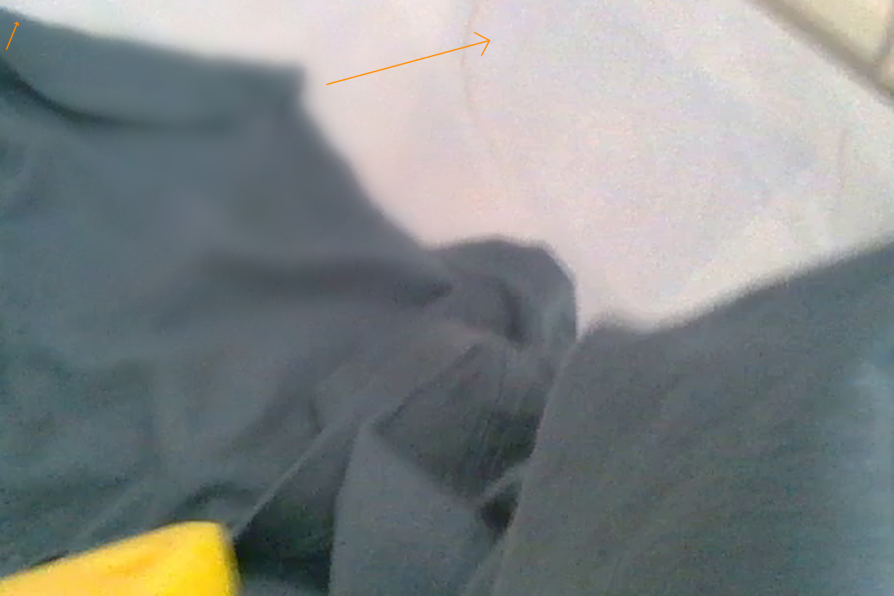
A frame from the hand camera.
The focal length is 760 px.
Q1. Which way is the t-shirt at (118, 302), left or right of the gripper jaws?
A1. left

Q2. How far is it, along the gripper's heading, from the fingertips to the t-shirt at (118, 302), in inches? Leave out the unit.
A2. 8.2

